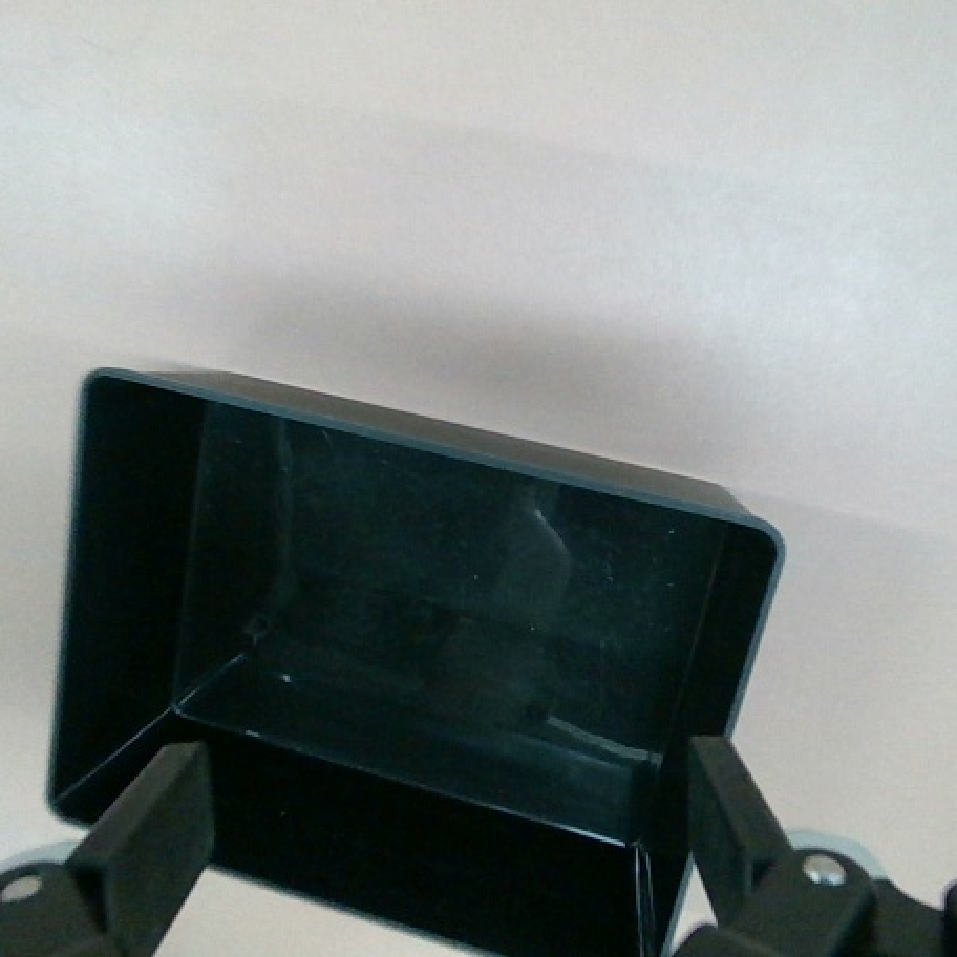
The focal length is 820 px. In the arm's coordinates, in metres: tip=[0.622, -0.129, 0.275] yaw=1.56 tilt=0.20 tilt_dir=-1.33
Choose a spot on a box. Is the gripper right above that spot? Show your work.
Box: at (445, 643)
Going straight down, the gripper lands at: (582, 480)
Offset right in the picture ≈ -0.078 m
Offset up in the picture ≈ -0.097 m
Picture right, in the arm's axes = (cos(yaw), sin(yaw)) = (cos(1.56), sin(1.56)) = (0.011, 1.000)
Picture up, in the arm's axes = (-sin(yaw), cos(yaw)) = (-1.000, 0.011)
Move = offset right · picture right + offset up · picture up = -0.078 · (0.011, 1.000) + (-0.097) · (-1.000, 0.011) = (0.096, -0.079) m
Goal = tip + move = (0.622, -0.129) + (0.096, -0.079) = (0.718, -0.208) m
Length of the move = √(0.096² + (-0.079)²) = 0.124 m
Lined up (within 0.02 m)? 0.124 ≥ 0.02, so no
